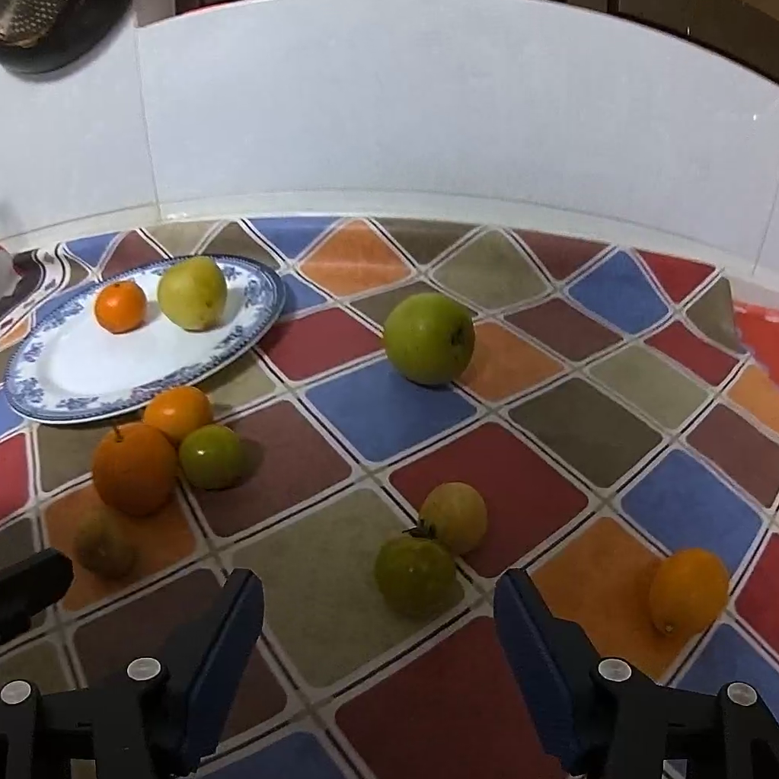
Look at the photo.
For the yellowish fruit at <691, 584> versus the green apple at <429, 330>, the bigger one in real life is the green apple.
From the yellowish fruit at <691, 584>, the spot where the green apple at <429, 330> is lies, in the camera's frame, 8.8 cm to the left, 10.9 cm up and 9.1 cm forward.
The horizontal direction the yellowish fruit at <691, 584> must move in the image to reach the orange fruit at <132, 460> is left.
